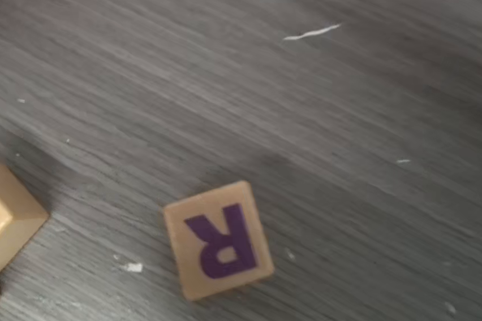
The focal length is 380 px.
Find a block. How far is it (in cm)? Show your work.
Pixel: (214, 224)
Edges: (174, 253), (262, 228)
Apparent span = √((262 − 174)² + (253 − 228)²) = 91 px
Physical span ≈ 2.9 cm
Distance = focal length × physical span / apparent span = 380 × 2.9 / 91 = 12.1 cm
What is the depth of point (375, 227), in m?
0.146
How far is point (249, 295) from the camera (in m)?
0.145
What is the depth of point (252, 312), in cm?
14.5
